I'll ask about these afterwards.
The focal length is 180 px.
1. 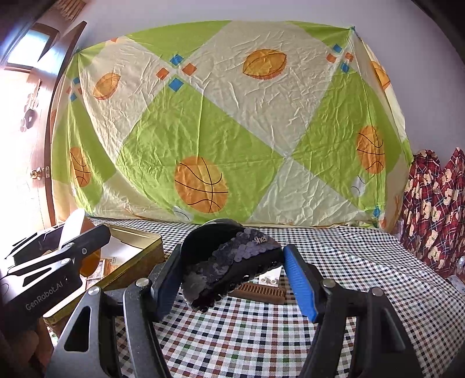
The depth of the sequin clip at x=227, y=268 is 3.9 in.
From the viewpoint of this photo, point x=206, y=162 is 18.7 in away.
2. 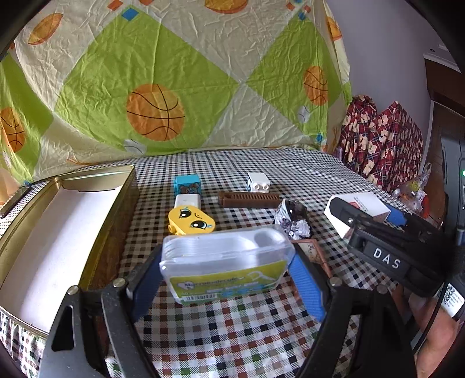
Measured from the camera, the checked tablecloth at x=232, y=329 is 4.5 in away.
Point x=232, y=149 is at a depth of 21.0 in.
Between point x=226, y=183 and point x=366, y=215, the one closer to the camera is point x=366, y=215.
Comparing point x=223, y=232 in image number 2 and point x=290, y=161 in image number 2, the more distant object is point x=290, y=161 in image number 2.
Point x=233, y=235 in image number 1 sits 4.4 in from the camera.
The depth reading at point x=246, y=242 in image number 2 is 3.9 in.
